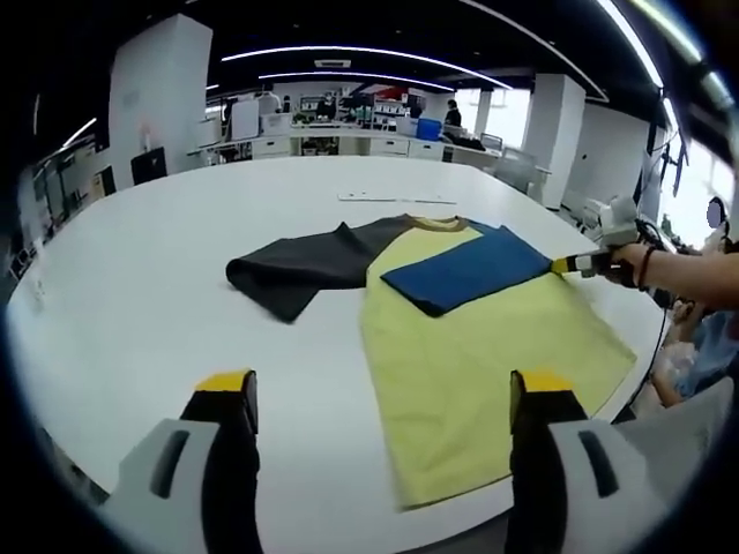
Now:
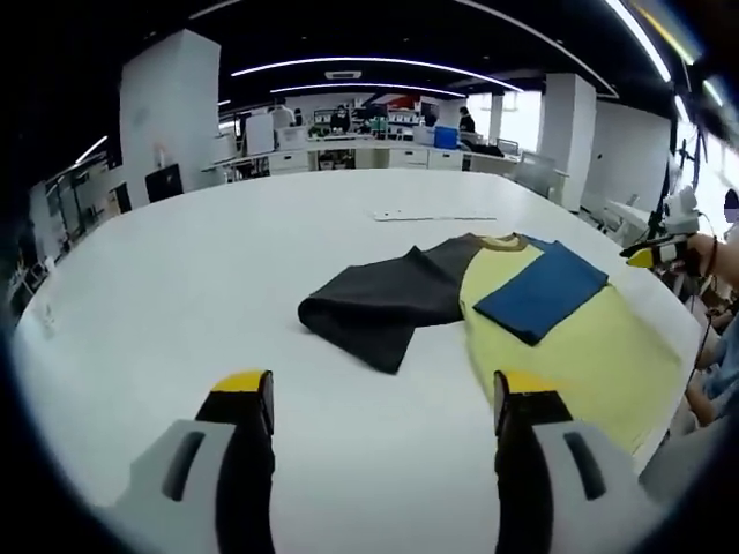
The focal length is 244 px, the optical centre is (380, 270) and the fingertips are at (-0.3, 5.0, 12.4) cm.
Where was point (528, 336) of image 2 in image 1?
[427, 306]
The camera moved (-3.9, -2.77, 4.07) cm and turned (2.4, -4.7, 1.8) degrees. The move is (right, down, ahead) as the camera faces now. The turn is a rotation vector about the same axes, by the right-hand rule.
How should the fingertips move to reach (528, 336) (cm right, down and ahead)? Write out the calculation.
Match in image 1: (427, 306)
Lens distortion: too large to triangulate
Depth by eye: about 22.4 cm
Right of the camera: about 16.1 cm
Down from the camera: about 7.2 cm
Offset = (right, down, depth) - fingertips = (16.1, 7.2, 22.4) - (-0.3, 5.0, 12.4) = (16.4, 2.2, 10.0) cm
If I closed now, would that point be between the fingertips? no
